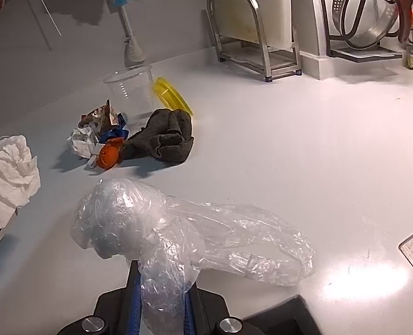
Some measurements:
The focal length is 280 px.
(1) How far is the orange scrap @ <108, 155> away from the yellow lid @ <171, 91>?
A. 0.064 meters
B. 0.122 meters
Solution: B
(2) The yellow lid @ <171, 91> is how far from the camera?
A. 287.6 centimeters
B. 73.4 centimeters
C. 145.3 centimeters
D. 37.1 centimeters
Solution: D
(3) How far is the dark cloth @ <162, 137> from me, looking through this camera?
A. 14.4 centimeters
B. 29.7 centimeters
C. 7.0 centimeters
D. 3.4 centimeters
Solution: B
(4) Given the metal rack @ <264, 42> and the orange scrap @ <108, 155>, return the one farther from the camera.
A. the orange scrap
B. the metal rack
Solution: B
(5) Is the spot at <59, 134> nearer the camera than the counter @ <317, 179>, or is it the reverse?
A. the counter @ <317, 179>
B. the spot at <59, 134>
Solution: A
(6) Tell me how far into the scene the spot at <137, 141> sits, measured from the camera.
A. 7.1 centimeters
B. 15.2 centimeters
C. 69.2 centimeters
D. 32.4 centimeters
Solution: D
